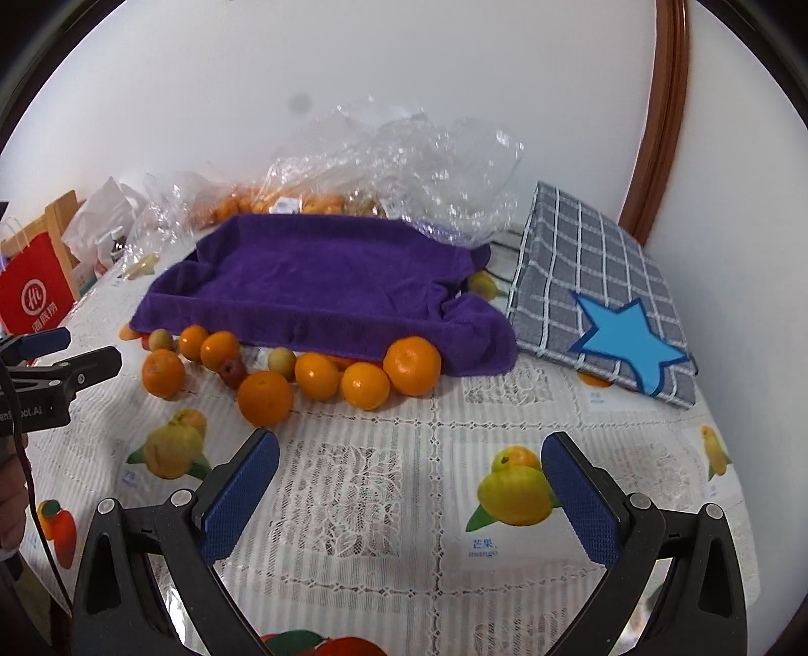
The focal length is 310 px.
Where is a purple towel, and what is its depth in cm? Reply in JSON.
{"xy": [338, 285], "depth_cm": 31.8}
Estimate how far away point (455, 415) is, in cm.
22.3
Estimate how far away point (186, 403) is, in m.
0.199
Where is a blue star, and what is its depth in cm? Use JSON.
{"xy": [621, 333], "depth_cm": 28.0}
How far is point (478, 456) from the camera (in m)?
0.200
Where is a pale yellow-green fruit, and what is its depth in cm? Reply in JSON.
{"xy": [514, 495], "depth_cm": 17.7}
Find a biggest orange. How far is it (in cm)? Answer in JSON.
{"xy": [410, 363], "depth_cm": 21.6}
